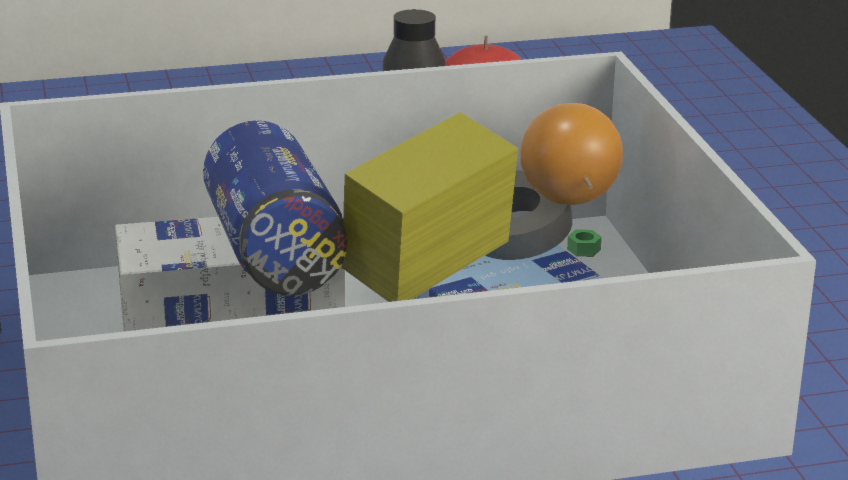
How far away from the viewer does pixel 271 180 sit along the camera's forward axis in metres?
0.956

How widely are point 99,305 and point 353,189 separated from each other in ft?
0.824

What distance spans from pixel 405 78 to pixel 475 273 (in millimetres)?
142

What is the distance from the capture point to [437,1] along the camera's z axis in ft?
5.375

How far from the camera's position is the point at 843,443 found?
0.995 m

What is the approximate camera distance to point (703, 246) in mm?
1064

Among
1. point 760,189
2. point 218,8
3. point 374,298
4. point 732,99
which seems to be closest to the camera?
point 374,298

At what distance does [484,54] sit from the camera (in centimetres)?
131.9

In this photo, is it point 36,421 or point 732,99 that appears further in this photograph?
point 732,99

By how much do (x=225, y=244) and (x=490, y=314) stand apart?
21.0cm

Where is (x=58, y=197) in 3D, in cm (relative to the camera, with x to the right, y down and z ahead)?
(-22.9, -2.7, 113.2)

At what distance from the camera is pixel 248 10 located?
159.8 centimetres

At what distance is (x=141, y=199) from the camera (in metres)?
1.146

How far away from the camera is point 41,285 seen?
1.139 meters

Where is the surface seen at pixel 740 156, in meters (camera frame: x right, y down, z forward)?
(0.233, -0.062, 1.331)

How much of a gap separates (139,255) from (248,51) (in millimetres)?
614

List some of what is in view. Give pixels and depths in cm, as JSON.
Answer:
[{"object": "jar", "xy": [274, 208], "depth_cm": 93.5}]

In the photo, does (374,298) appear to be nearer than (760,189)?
Yes
